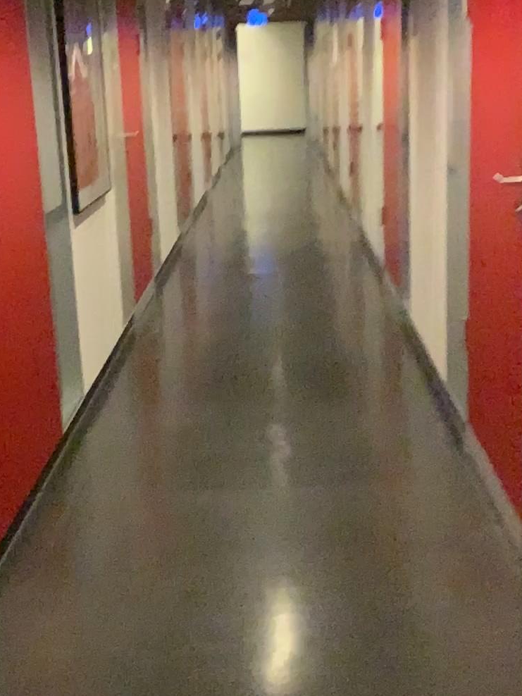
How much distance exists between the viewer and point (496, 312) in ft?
11.2

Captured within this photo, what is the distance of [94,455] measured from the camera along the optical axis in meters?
4.19

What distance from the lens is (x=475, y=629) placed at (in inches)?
111

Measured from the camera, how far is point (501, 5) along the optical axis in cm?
323

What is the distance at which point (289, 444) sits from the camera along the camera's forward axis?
4.24 m

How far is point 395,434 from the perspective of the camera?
4301 millimetres

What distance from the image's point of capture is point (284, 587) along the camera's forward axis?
3092 millimetres

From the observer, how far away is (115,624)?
290 centimetres

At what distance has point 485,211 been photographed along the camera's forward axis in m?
3.56
